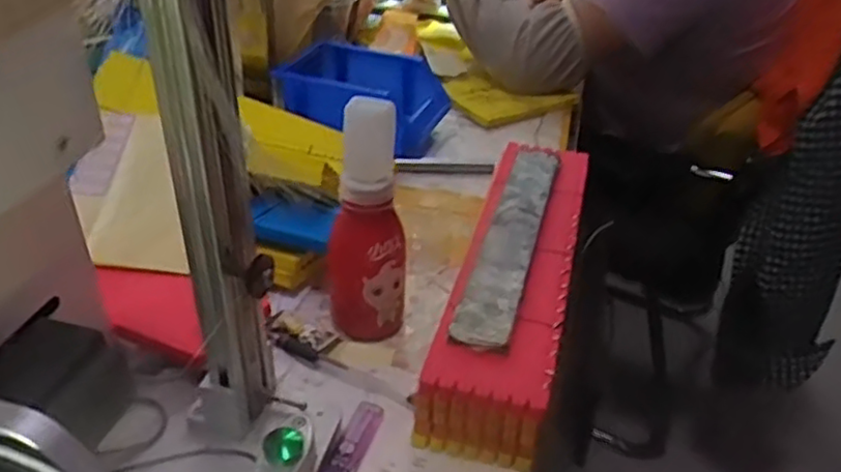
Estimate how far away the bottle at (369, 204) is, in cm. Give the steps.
Opposite edges: (367, 97), (366, 341)
Physical size ≈ 17.8 cm
Size in the image = √((367 - 366)² + (341 - 97)²) = 244 px
Focal length ≈ 720 px
Distance from the camera = focal length × physical size / size in the image = 720 × 17.8 / 244 = 52.5 cm
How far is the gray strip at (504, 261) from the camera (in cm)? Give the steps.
Opposite edges: (534, 148), (474, 347)
Physical size ≈ 16.8 cm
Size in the image = √((534 - 474)² + (347 - 148)²) = 208 px
Distance from the camera = focal length × physical size / size in the image = 720 × 16.8 / 208 = 58.2 cm
